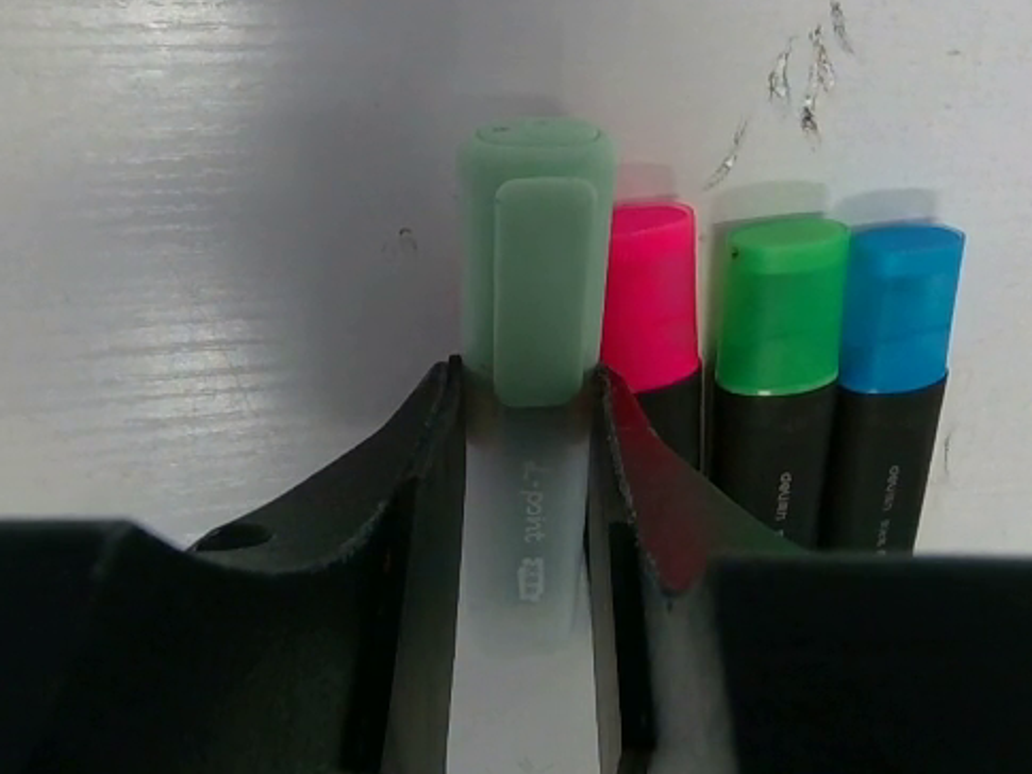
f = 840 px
Should the camera swing left or right to bring the green cap at [786, 262] toward the centre of the view? -> right
To push the green cap at [786, 262] off the nearer of the photo's left and right edges, which side of it do I poke, right or left? -> left
